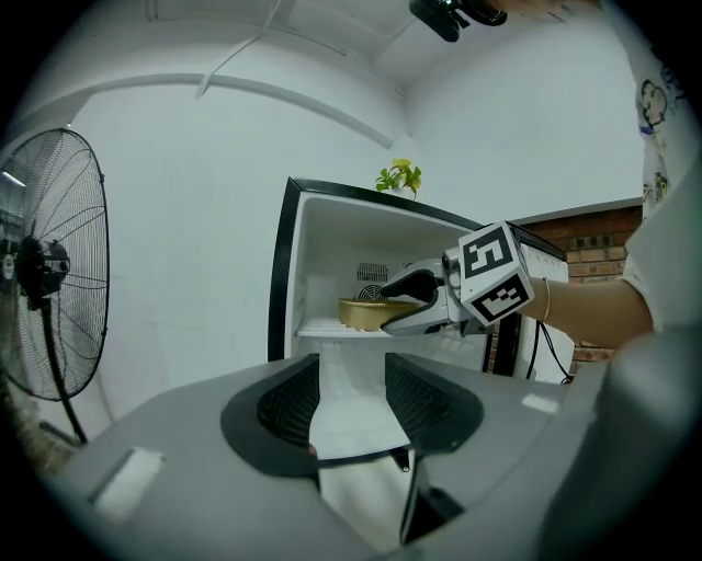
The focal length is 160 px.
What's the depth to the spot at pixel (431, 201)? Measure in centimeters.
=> Close to 93.7 cm.
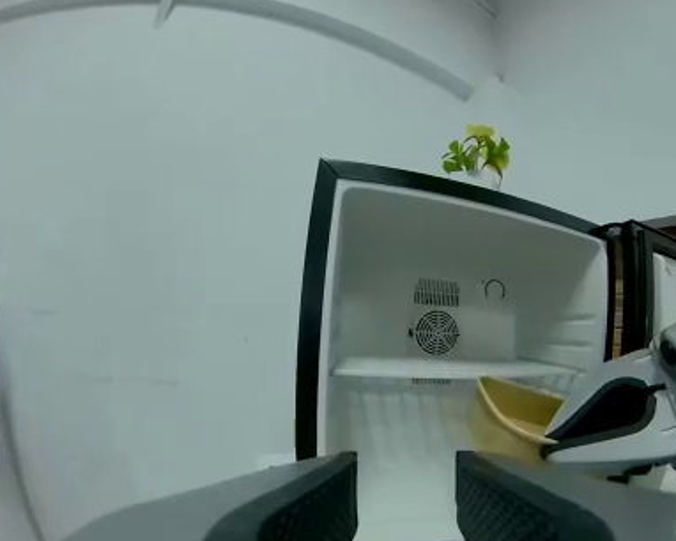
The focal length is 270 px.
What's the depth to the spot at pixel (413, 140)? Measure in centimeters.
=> Close to 86.9 cm.
